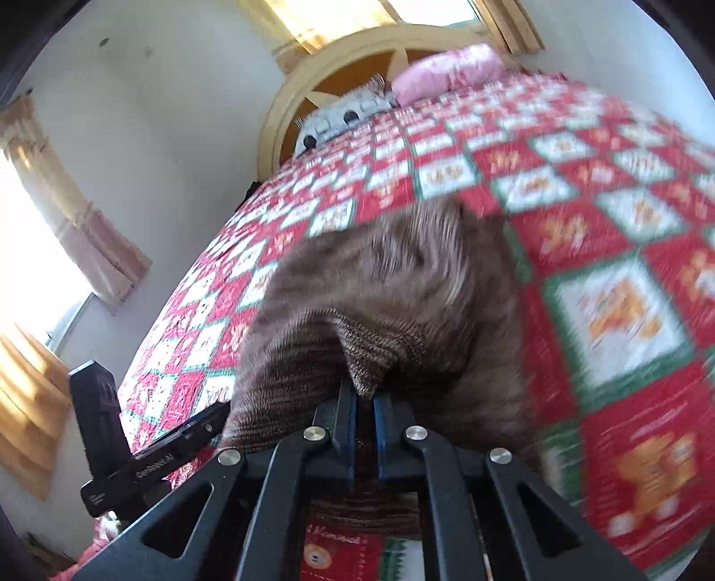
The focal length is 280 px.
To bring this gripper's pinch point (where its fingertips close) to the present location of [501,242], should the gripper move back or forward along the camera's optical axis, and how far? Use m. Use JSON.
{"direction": "forward", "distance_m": 0.059}

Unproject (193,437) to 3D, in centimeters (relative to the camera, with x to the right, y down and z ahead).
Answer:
(-11.7, 9.1, 15.1)

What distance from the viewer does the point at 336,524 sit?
0.106 m

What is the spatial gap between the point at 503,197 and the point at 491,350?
19.9 centimetres

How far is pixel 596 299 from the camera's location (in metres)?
0.122

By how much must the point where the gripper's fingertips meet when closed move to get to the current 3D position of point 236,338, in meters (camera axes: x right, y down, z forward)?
(-0.160, 0.003, 0.198)

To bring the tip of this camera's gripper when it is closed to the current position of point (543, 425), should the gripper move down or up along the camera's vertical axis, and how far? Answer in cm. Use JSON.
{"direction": "down", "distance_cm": 1.9}

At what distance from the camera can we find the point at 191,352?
0.385 metres

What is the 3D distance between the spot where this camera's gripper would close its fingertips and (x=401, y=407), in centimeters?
3.9

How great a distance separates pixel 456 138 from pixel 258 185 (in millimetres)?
1695

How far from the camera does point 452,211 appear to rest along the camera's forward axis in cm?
18.9

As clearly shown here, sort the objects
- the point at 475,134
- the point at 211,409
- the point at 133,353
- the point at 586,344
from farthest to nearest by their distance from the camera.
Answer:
the point at 133,353, the point at 475,134, the point at 211,409, the point at 586,344

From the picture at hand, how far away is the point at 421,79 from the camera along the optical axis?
2.918 feet

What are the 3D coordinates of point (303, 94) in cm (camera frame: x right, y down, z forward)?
(-34.9, -130.9, 128.5)

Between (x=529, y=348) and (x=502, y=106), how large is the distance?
0.679 m

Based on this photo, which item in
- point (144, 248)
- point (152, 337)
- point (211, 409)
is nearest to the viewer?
point (211, 409)

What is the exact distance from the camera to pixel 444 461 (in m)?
0.063

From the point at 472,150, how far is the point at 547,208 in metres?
0.220

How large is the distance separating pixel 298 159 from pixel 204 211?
1.020 metres

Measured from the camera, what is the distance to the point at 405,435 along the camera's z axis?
7.5 cm

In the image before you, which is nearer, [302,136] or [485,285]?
[485,285]

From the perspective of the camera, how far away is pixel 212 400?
267 millimetres

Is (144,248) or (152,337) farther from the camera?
(144,248)

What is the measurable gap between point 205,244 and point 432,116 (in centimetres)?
174.1

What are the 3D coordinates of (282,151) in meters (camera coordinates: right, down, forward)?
(-0.529, -1.060, 1.598)

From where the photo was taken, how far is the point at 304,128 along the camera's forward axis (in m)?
1.305

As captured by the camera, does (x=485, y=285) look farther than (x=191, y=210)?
No
